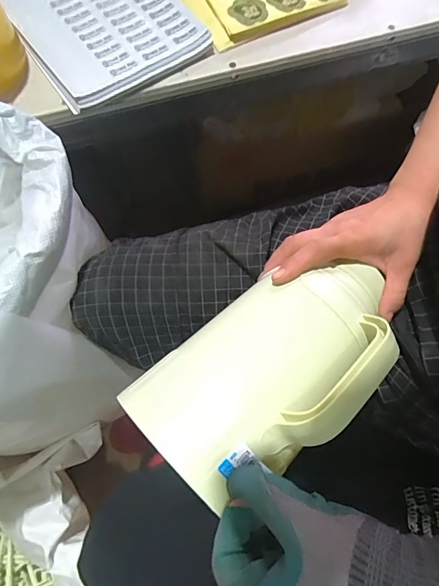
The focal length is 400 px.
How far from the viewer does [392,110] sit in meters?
0.91

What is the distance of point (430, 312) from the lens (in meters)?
0.35

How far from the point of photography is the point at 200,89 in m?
0.56

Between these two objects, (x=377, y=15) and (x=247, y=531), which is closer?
(x=247, y=531)

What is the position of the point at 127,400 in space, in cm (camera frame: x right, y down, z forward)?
(-6.8, 8.5, 31.9)

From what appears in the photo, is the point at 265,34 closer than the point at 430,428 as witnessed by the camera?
No

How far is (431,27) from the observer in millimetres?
560

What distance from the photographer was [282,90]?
607 mm

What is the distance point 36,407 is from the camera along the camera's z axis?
1.502ft

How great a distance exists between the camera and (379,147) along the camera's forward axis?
96.9 cm

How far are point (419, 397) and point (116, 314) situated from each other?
0.32 metres

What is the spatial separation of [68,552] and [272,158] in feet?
2.67

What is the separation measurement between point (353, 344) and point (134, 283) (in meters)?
0.25

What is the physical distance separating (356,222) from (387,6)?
46.4cm

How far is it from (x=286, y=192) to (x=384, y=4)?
44.7cm

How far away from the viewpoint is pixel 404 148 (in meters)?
0.97

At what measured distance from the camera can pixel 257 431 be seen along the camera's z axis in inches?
11.04

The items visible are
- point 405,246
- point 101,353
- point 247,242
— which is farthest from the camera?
point 101,353

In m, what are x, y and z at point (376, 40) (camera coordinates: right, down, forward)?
(0.230, -0.362, 0.560)

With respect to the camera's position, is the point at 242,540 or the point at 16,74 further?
the point at 16,74

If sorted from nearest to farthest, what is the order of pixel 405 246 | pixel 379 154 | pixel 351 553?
pixel 351 553 < pixel 405 246 < pixel 379 154

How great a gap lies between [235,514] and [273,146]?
2.581 ft

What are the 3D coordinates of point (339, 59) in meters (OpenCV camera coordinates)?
(0.182, -0.343, 0.578)
